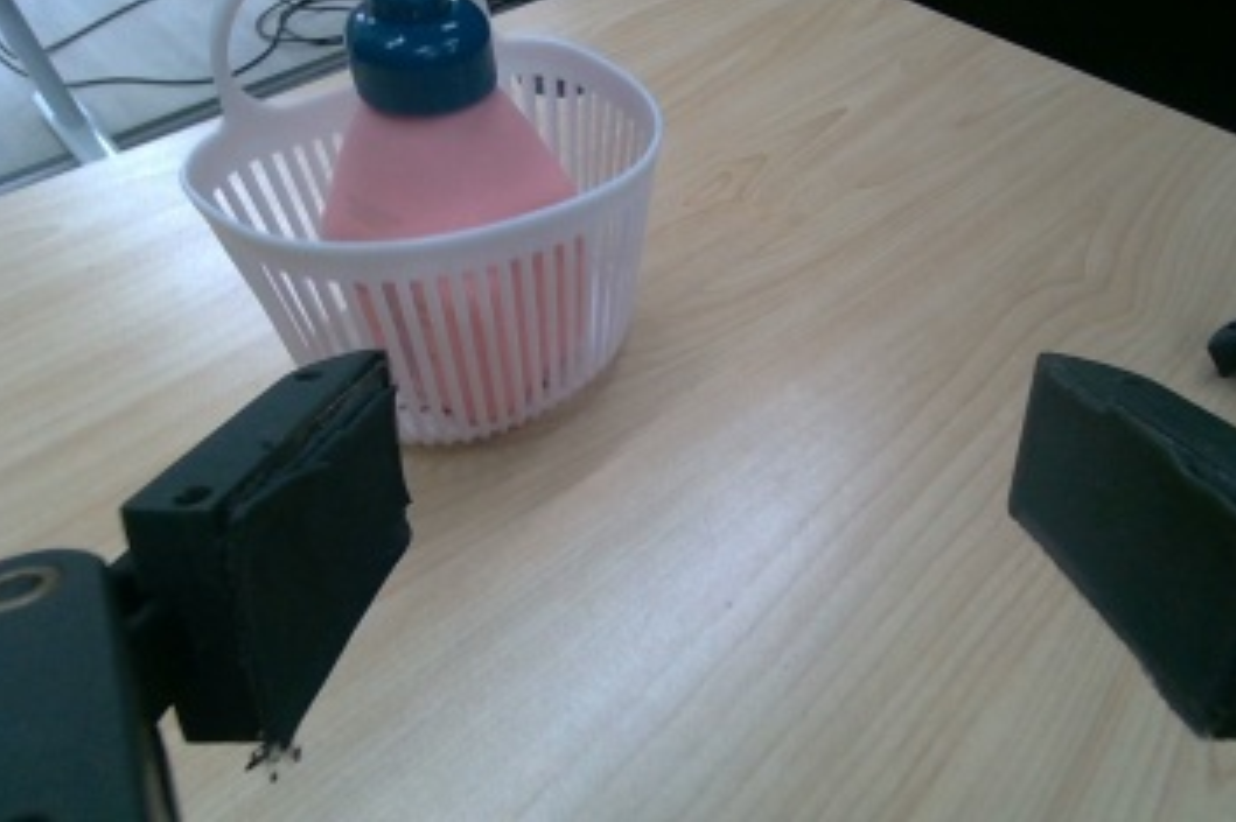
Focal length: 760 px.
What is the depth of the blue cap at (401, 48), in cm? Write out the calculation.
Actual span: about 3.6 cm
Edges: (348, 48), (491, 48)
Apparent span = 491 - 348 = 143 px
Distance = focal length * actual span / apparent span = 760 * 3.6 / 143 = 19.1 cm
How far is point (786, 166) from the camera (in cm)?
38.9
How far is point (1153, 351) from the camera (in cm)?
31.8
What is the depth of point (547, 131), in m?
0.287
